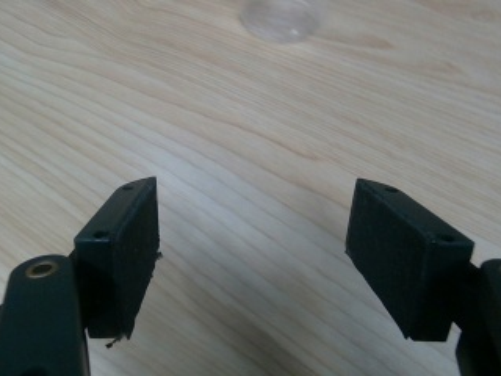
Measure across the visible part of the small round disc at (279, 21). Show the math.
Actual span: about 4.7 cm
Edges: (241, 21), (320, 21)
Span in the image = 320 - 241 = 79 px
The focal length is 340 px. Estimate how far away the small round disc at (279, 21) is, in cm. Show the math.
Distance from the camera = focal length * actual span / span in the image = 340 * 4.7 / 79 = 20.2 cm
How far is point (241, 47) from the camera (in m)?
0.19
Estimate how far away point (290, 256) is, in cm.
12.7
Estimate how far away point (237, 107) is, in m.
0.17
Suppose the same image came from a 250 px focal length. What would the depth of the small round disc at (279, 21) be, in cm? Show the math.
Distance from the camera = focal length * actual span / span in the image = 250 * 4.7 / 79 = 14.9 cm
